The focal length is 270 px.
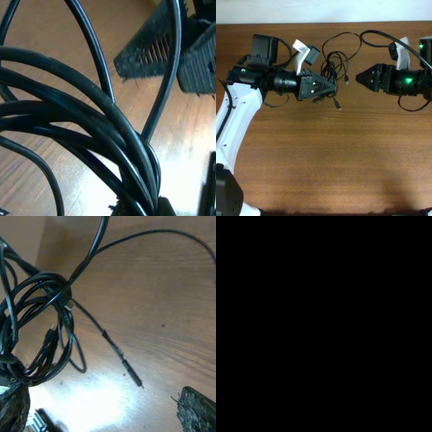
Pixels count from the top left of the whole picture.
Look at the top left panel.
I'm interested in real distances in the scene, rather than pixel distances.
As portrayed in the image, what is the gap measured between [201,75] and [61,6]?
49.0cm

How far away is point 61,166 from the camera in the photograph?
1.276 ft

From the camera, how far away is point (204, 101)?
749 mm

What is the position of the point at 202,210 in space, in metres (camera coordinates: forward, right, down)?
(0.516, 0.190, 0.207)

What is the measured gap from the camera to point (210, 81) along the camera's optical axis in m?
0.130

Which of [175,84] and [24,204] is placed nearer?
[24,204]

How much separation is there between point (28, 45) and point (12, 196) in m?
0.240

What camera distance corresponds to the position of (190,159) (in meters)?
0.575

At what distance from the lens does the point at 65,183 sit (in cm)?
38.0

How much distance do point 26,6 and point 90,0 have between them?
0.593ft

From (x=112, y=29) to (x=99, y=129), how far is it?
1.876 ft

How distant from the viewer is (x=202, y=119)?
69.1 centimetres

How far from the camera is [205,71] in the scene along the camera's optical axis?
129 millimetres

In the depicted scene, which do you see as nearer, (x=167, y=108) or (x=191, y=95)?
(x=167, y=108)

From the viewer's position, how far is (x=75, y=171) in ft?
1.304

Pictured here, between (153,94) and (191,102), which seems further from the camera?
(191,102)

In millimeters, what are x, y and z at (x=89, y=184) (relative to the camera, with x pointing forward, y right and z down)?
(401, -26, 112)
